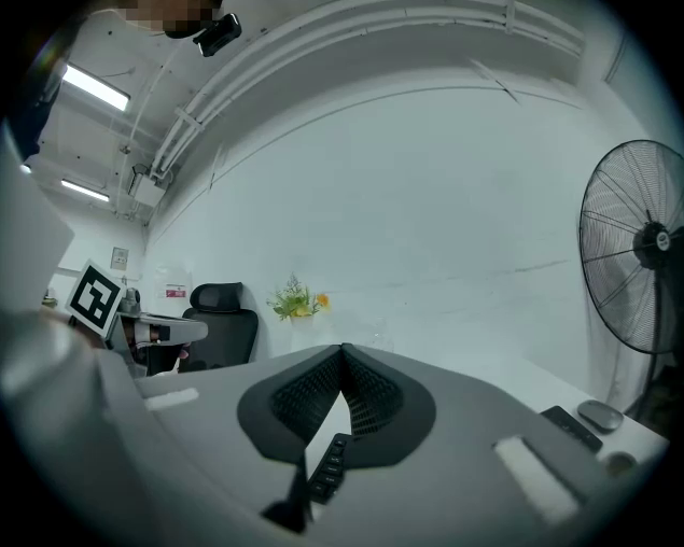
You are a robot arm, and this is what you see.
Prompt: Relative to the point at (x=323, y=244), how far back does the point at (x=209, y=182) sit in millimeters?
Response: 561

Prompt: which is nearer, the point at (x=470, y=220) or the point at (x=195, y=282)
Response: point at (x=470, y=220)

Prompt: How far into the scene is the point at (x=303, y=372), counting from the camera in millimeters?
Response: 73

